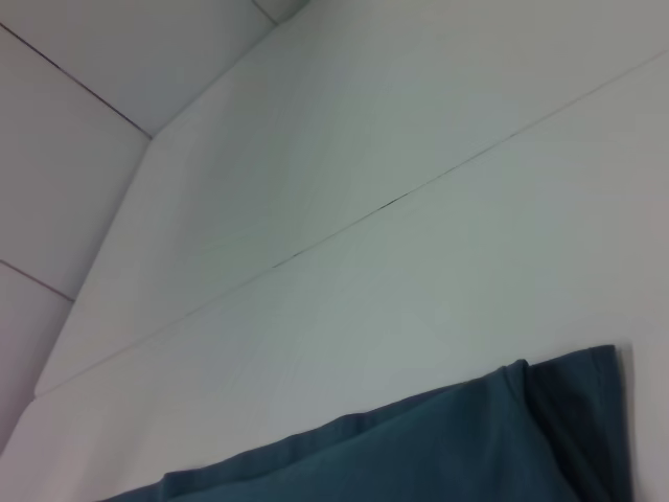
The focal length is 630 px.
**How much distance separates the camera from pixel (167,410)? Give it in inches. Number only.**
24.0

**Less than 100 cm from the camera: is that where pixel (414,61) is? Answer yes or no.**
yes

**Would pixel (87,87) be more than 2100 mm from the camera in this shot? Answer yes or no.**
no

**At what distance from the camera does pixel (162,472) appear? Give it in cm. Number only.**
55.2

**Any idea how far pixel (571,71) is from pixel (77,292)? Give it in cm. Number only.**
92.3

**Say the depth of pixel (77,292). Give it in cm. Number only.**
111.0

